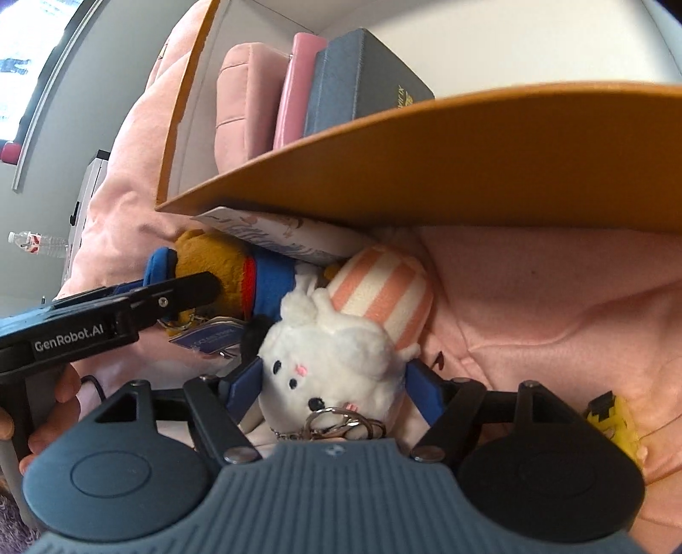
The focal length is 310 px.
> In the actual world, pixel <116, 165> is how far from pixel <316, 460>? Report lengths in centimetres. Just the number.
25.8
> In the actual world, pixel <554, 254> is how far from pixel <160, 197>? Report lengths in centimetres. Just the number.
21.6
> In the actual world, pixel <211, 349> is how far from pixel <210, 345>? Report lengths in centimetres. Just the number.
0.5
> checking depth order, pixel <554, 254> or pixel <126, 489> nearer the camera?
pixel <126, 489>
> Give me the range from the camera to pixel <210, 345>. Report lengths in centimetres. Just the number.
19.7
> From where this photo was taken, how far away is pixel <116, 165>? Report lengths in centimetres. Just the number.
19.7
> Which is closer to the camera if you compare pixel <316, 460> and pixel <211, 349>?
pixel <316, 460>
